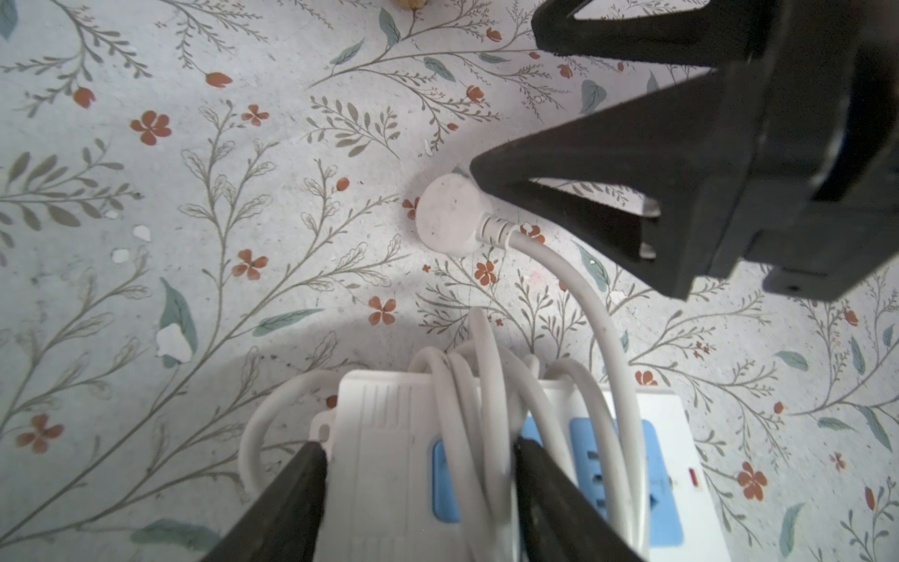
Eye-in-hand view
how far left or right do the fingers have to go to be in line with the power strip at 388,484
Answer in centimetres. Round it. Format: JSON Use signs: + is right.
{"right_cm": -1}

What's the range from the camera to the power strip at 388,484, in centimetres? Round it. Format: JSON
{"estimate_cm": 9}

